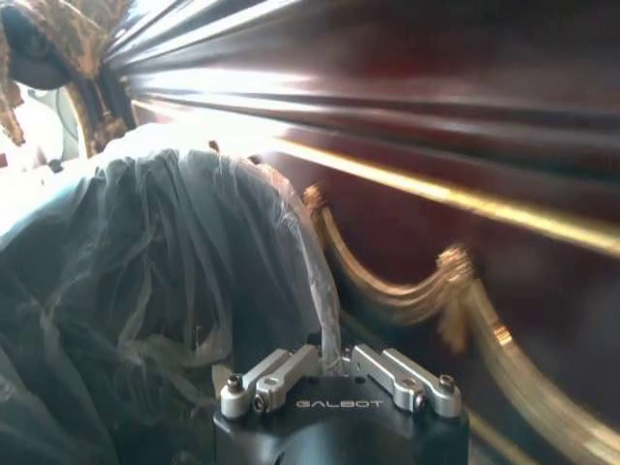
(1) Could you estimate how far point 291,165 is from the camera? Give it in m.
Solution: 0.260 m
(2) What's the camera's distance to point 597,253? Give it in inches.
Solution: 4.2 in
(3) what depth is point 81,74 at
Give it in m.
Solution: 1.067 m
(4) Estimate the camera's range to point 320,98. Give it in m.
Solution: 0.203 m
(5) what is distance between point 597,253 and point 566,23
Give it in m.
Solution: 0.058 m
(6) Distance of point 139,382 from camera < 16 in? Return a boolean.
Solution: True
